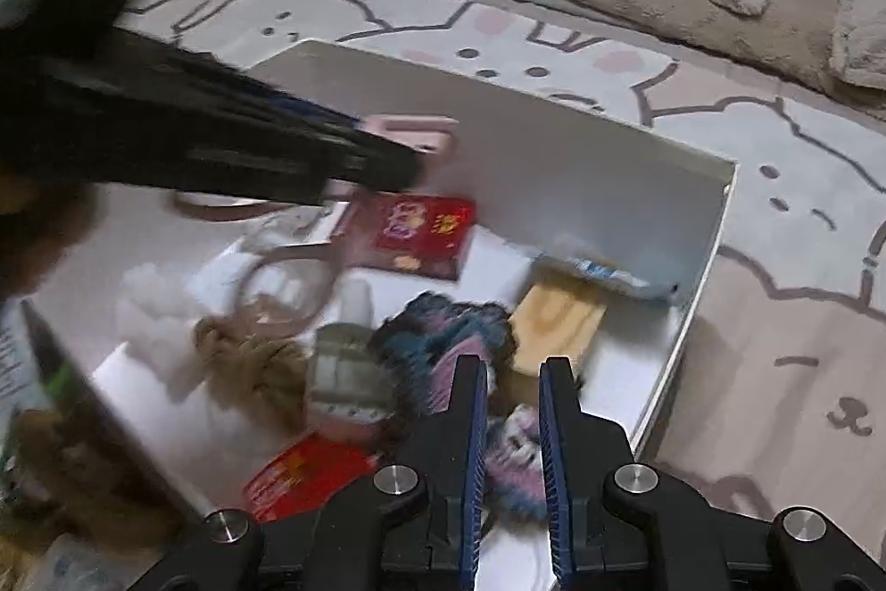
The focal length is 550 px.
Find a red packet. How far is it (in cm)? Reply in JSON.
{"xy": [402, 233], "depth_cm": 35.0}
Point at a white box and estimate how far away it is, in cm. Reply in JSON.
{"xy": [556, 177], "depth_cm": 32.9}
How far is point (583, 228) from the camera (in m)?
0.341
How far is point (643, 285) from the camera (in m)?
0.326
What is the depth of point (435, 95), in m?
0.339
